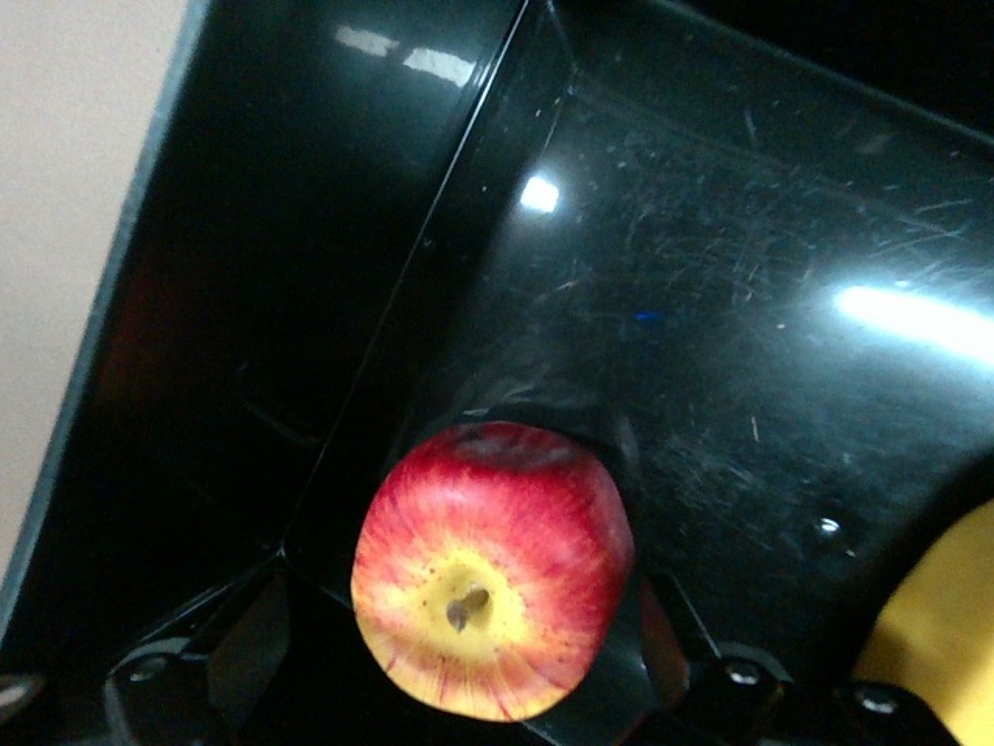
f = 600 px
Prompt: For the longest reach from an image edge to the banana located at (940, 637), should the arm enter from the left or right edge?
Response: left

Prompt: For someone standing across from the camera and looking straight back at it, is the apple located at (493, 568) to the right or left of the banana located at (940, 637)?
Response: right

